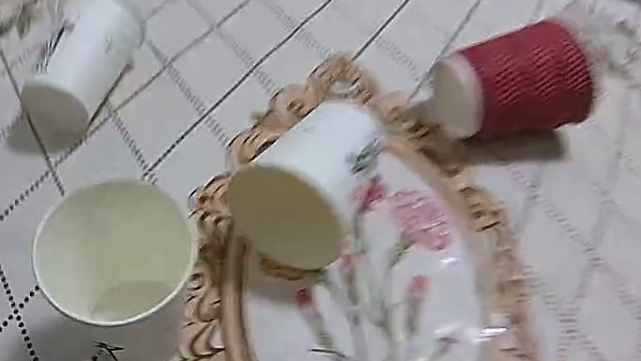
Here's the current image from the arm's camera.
(1) Splitting the image down the middle, would the right piece hold less or more of the red cup located at (x=528, y=80) than the left piece?
1. more
2. less
Solution: 1
(2) If a scanner read this picture from top to bottom, which of the white cup located at (x=293, y=203) or the red cup located at (x=528, y=80) would get scanned last?
1. the white cup
2. the red cup
Solution: 1
(3) If a line-scan sensor read this frame column by column starting from the right edge, which would it capture first, the red cup located at (x=528, y=80) or the white cup located at (x=293, y=203)?
1. the red cup
2. the white cup
Solution: 1
